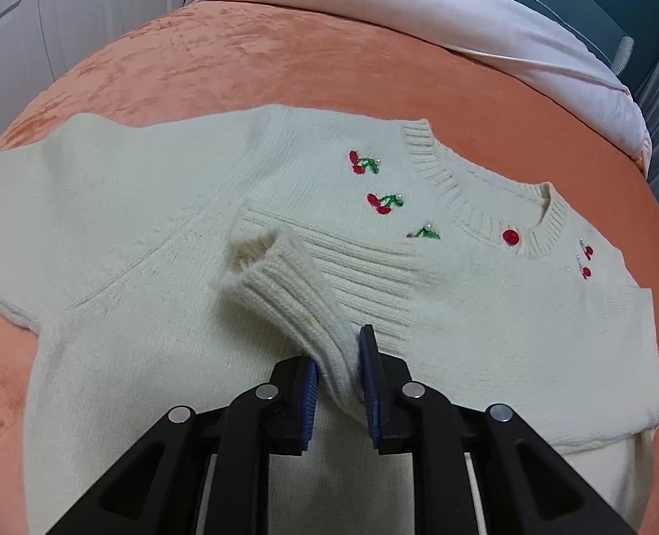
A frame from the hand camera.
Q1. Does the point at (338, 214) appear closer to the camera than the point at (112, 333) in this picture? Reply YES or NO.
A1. NO

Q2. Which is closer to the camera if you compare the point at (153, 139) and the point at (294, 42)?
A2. That's the point at (153, 139).

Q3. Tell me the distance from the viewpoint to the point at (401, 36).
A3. Maybe 16.5 inches.

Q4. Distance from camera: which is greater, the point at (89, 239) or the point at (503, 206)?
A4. The point at (503, 206) sits farther back.

